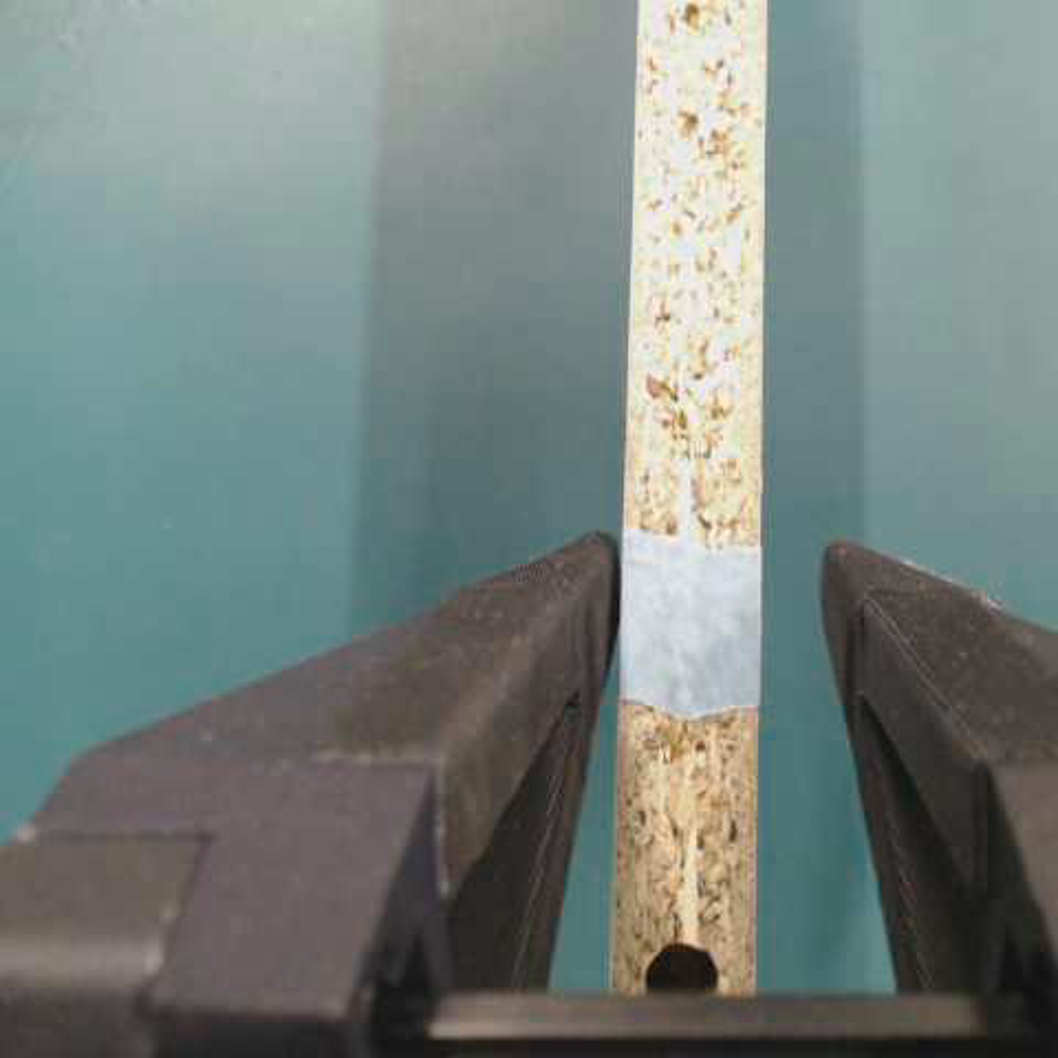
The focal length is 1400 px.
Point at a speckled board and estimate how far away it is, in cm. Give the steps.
Position in the image: (693, 497)
Endpoints: (624, 495), (761, 497)
Span in pixels = √((761 − 624)² + (497 − 495)²) = 137 px
True span ≈ 1.5 cm
Distance = focal length × true span ÷ span in pixels = 1400 × 1.5 ÷ 137 = 15.3 cm
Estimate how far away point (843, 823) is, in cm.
19.3
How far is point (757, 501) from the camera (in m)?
0.152
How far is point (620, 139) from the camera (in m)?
0.209
